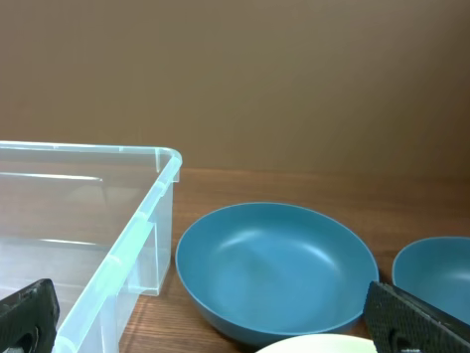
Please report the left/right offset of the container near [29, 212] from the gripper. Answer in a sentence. The lateral shift required before the jaws line up with the container near [29, 212] is 24.2 cm left.
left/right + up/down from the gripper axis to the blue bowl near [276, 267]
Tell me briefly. You'd move 6.5 cm right and 18.2 cm down.
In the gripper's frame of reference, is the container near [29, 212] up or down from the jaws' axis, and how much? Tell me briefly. You'd move 13.6 cm down.
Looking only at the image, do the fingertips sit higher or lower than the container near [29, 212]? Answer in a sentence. The fingertips are lower in the image.
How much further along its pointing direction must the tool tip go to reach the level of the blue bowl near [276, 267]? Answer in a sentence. In the pointing direction, the distance still to close between the jaws and the blue bowl near [276, 267] is 22.9 cm.
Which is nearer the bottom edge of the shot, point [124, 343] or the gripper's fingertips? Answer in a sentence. Point [124, 343] is closer to the bottom edge than the gripper's fingertips.
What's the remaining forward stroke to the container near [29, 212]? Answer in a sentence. The remaining forward travel before the fingers are even with the container near [29, 212] is 27.6 cm.
